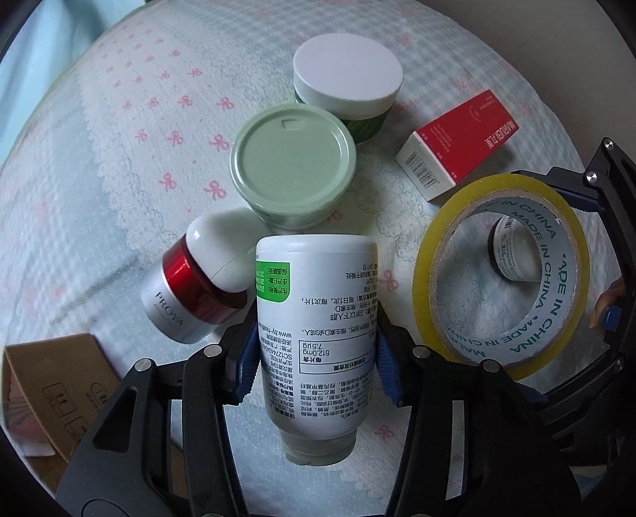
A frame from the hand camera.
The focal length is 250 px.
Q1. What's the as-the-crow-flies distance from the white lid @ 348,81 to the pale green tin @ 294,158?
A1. approximately 2.0 inches

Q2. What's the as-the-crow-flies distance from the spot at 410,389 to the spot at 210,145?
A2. approximately 6.8 inches

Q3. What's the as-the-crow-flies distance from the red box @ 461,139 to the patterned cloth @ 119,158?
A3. approximately 9.7 inches

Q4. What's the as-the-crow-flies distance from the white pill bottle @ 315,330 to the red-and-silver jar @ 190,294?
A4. approximately 2.3 inches

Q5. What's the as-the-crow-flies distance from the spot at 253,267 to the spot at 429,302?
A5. approximately 3.1 inches

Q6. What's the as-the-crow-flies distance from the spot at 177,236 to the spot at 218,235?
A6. approximately 2.4 inches

